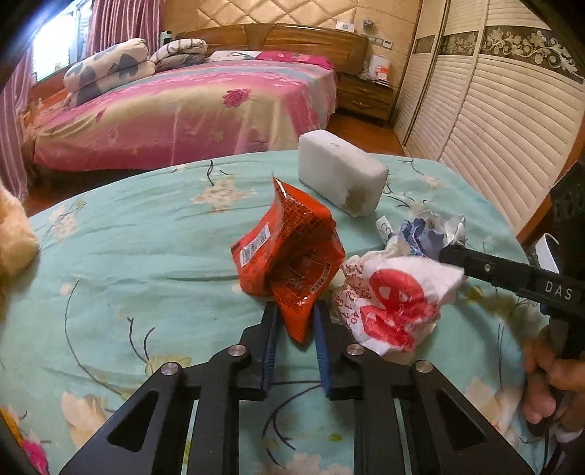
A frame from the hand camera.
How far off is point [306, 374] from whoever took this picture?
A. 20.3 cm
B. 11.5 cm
B.
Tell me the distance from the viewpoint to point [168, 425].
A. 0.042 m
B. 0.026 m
A.
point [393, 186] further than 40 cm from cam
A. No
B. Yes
A.
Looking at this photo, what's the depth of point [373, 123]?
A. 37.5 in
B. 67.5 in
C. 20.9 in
B.
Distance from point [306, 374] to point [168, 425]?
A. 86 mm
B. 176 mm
A.
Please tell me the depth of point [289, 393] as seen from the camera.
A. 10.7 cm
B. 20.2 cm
A.
